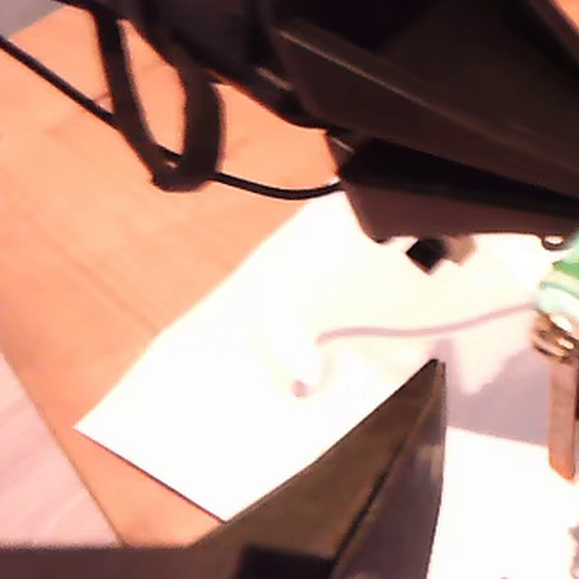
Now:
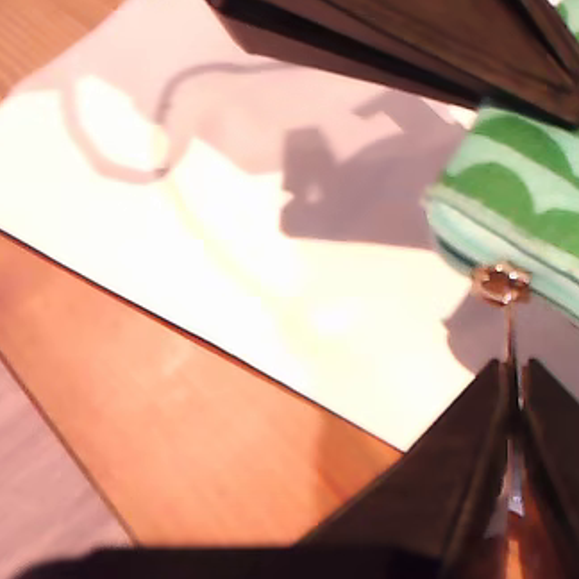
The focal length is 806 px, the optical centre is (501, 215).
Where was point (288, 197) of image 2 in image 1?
hidden
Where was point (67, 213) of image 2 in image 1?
[209, 446]
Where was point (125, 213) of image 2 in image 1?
[260, 445]
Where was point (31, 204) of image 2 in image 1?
[178, 438]
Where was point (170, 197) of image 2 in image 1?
[299, 428]
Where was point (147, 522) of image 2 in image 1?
out of view
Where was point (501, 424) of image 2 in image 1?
on the gripper
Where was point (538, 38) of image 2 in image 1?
moved
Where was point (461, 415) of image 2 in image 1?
on the gripper
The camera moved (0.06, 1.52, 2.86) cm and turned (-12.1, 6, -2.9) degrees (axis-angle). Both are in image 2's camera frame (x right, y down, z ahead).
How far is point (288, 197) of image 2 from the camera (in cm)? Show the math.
In image 1: hidden, so can't triangulate
Depth ≈ 23.4 cm
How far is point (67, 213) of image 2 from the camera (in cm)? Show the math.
In image 1: (209, 446)
Lens distortion: small
Without the rotation = (209, 446) rotated by (12.1, -6, 2.9) degrees = (114, 259)
Parallax in x = 114 − 67 = 47 px
Pixels from centre = 114 − 501 = -387 px
Depth = (focal length × move right − pixels from centre × move ahead) ÷ parallax = (806 × 0.06 − (-387) × 2.86) ÷ 47 = (48.36 − (-1106.82)) ÷ 47 = 1155.18 ÷ 47 = 24.6 cm
